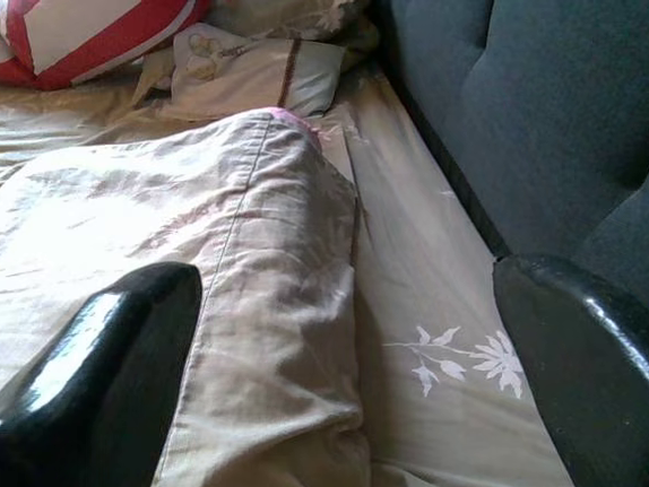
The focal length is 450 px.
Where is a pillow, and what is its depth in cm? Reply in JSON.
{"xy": [228, 74], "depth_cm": 76.7}
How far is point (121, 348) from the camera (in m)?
0.064
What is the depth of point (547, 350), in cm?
8.4
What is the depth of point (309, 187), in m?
0.447
